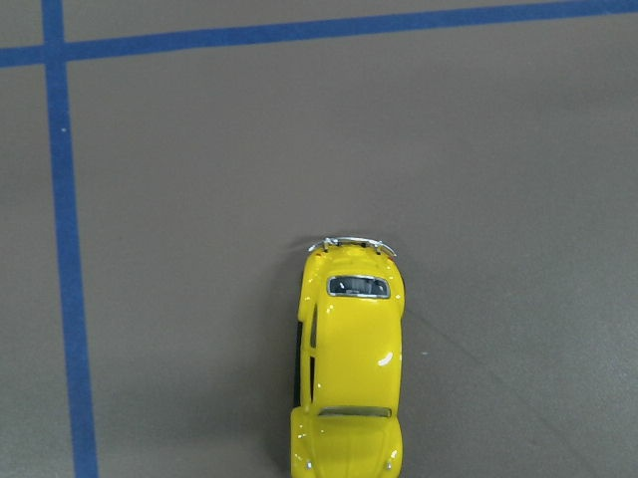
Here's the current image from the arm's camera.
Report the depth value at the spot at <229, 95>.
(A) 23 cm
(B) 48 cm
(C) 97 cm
A

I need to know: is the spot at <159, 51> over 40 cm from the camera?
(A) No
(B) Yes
A

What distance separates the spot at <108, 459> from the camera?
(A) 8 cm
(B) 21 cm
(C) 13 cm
B

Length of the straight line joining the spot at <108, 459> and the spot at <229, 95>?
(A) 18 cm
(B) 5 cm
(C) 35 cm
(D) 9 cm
A

